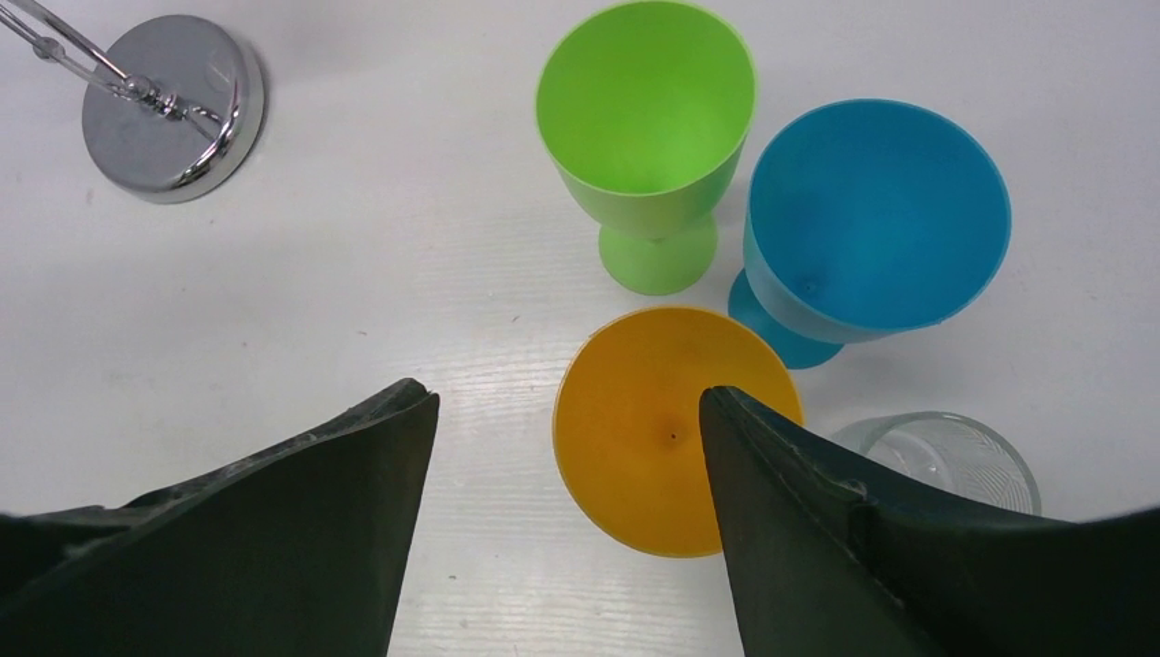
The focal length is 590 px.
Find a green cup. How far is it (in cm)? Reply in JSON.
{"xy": [646, 96], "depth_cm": 26.5}
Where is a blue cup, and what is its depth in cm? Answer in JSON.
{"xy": [880, 205], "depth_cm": 25.3}
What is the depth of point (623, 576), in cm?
34.5
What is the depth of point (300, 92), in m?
0.450
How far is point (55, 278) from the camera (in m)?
0.454
